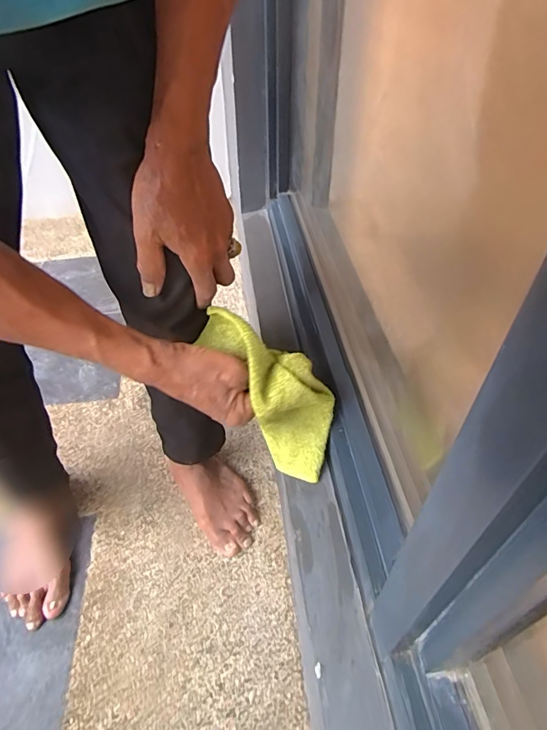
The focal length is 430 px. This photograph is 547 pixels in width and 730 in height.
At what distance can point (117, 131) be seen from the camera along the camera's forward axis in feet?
1.189

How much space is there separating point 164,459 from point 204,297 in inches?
17.44

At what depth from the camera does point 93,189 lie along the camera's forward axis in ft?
1.283

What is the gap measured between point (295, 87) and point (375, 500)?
0.674m

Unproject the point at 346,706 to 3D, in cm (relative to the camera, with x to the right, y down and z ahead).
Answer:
(5.6, 26.3, 33.2)

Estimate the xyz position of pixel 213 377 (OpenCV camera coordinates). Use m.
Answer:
(-0.055, 0.011, 0.389)

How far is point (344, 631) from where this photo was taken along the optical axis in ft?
1.200

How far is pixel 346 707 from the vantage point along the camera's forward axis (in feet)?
1.087

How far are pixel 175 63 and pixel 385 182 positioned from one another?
0.450m

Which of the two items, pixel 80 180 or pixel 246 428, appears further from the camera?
pixel 246 428

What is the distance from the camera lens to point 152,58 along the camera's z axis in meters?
0.333

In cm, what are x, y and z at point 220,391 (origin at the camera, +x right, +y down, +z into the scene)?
(-4.8, 2.4, 38.9)

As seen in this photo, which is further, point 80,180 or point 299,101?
point 299,101

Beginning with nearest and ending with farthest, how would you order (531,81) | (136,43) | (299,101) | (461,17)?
(136,43) → (531,81) → (461,17) → (299,101)

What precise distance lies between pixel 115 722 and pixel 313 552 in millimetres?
358

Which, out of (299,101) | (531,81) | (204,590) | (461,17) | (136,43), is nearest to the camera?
(136,43)

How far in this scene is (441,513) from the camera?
21.0 centimetres

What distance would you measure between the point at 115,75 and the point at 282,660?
66.5 centimetres

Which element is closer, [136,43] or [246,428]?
[136,43]

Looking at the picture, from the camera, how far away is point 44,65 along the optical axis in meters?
0.340

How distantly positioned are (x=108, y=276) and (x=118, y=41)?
0.673 feet

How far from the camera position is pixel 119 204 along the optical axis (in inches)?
15.18

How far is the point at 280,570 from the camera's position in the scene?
2.104 feet
